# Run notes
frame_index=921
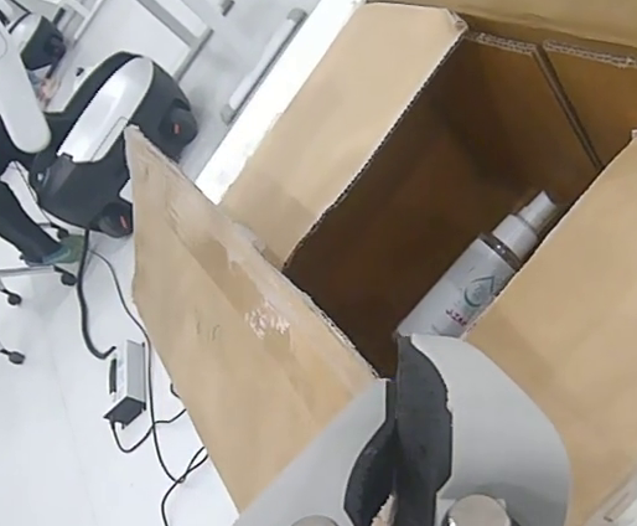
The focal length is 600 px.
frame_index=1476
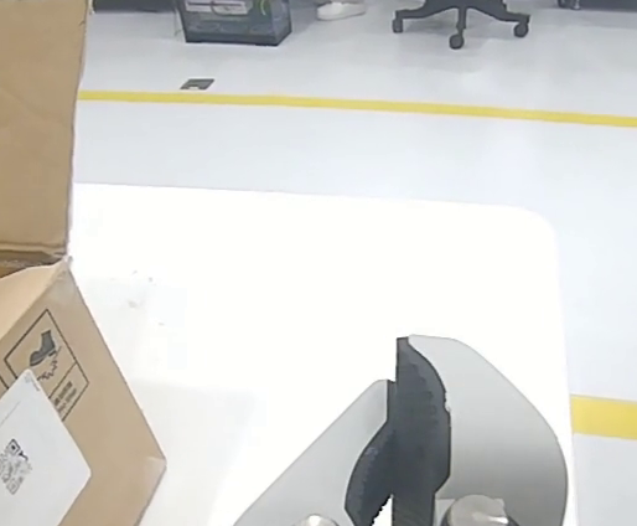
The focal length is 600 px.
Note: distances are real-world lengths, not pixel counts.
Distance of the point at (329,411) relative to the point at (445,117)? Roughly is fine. 2.0 m
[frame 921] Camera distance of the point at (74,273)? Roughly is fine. 2.5 m
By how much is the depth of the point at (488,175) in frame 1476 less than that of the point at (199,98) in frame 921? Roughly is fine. 0.7 m
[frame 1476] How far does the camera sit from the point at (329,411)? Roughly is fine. 0.4 m
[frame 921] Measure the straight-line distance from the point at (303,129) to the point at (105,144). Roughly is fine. 2.0 m
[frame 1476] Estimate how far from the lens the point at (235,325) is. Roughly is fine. 0.5 m
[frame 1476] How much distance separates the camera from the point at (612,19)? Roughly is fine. 2.9 m
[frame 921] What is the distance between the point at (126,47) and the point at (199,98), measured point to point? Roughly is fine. 1.2 m
